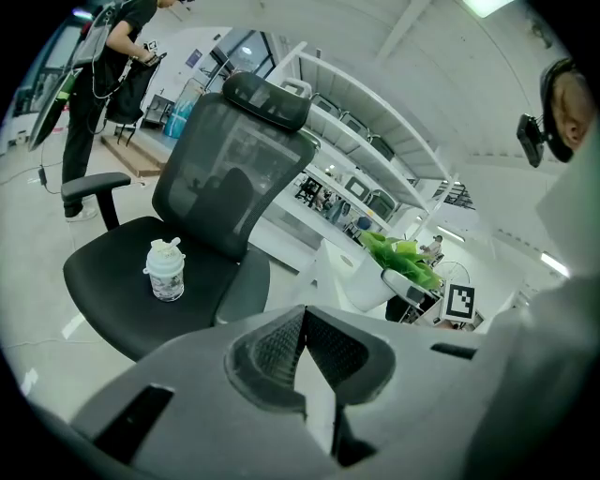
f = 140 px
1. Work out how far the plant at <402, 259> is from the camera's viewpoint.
229 mm.
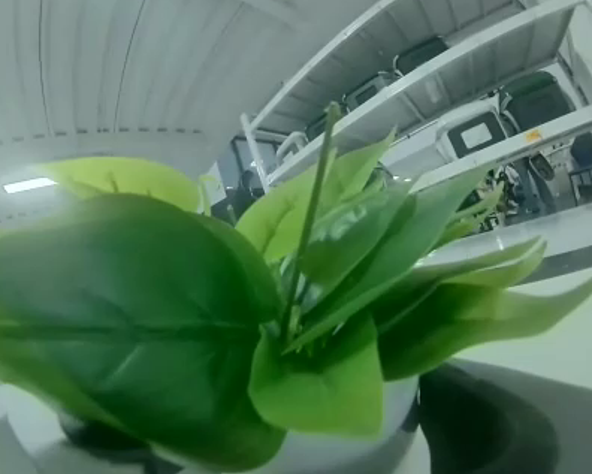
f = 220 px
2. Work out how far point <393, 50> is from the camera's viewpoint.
1066 mm.
